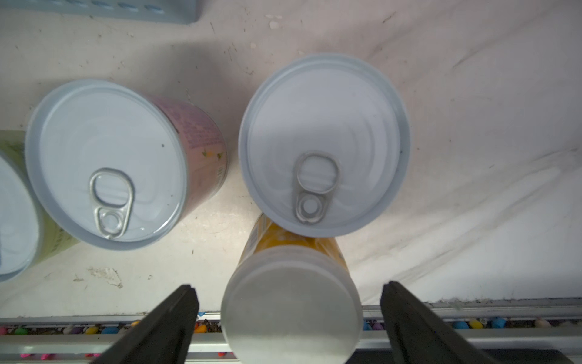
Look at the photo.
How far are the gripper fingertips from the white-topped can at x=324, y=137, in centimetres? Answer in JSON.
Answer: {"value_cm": 7.0}
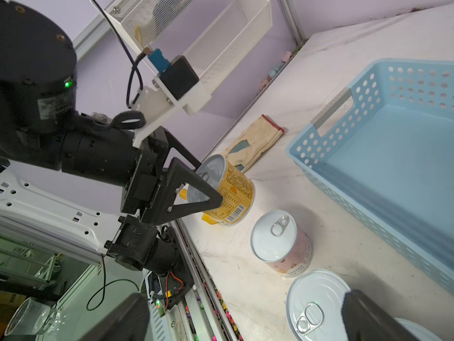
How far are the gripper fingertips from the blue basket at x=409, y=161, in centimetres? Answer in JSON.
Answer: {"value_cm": 33.1}
